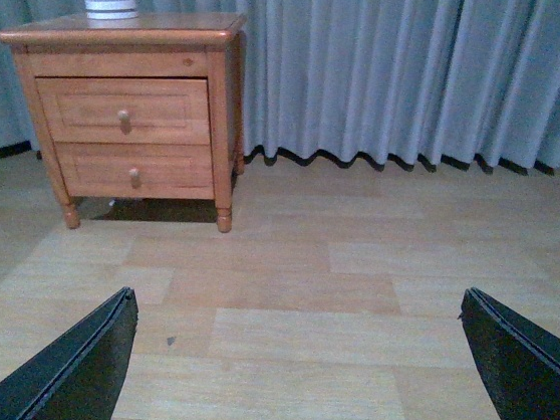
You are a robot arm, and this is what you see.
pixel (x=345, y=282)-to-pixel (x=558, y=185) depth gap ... 40.3cm
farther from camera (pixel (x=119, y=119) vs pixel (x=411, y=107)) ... pixel (x=411, y=107)
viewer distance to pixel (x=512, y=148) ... 132.3cm
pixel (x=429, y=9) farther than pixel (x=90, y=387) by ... 103.3cm
